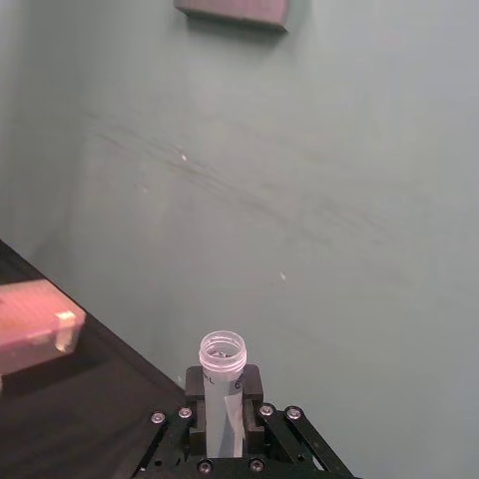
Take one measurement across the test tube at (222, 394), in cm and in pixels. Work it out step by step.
Real size ≈ 1.4 cm
Edges: (205, 394), (241, 394)
Size in pixels = 241 − 205 = 36 px
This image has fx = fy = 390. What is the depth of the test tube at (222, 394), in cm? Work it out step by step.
Distance = focal length × real size / size in pixels = 390 × 1.4 / 36 = 15.2 cm
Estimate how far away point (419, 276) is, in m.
0.63
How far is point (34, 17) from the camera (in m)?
1.09
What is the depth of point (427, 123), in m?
0.61
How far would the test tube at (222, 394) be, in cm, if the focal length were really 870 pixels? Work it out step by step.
Distance = focal length × real size / size in pixels = 870 × 1.4 / 36 = 33.8 cm
